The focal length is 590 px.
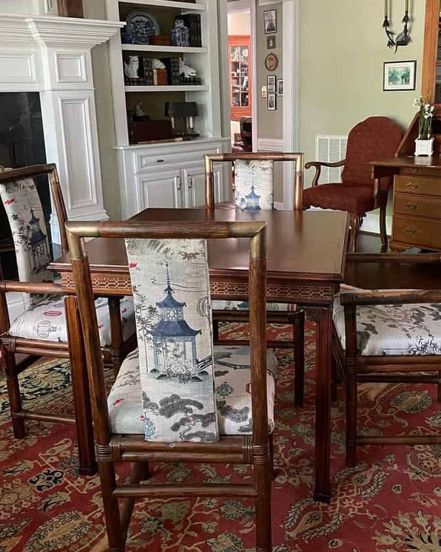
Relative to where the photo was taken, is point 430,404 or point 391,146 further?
point 391,146

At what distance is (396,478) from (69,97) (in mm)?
2896

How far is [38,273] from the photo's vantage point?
7.90 ft

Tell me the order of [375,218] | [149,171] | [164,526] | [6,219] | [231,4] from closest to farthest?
[164,526]
[6,219]
[149,171]
[375,218]
[231,4]

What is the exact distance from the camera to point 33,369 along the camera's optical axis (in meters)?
2.94

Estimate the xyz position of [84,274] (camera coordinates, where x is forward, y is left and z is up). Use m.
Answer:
(1.41, 0.32, 0.00)

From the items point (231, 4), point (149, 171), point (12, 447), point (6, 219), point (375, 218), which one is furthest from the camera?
point (231, 4)

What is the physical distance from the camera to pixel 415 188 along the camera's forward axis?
4.08 meters

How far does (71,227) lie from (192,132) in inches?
145

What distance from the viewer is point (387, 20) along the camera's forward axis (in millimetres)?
4741

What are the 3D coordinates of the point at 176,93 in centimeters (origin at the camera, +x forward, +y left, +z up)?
(489, 37, 152)

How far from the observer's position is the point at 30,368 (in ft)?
9.67

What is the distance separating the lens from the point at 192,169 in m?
4.63

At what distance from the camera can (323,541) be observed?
177 cm

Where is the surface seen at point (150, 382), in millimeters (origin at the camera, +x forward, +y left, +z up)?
(1486, 173, -261)

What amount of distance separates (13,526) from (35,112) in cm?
254

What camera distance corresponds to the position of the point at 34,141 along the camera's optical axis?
12.1 feet

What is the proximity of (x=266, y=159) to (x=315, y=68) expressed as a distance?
306 cm

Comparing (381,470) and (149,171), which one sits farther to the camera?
(149,171)

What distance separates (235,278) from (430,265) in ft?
9.83

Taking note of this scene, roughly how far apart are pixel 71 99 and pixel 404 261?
7.95 ft

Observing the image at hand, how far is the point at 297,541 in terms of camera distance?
1.77 metres

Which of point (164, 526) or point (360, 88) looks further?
point (360, 88)
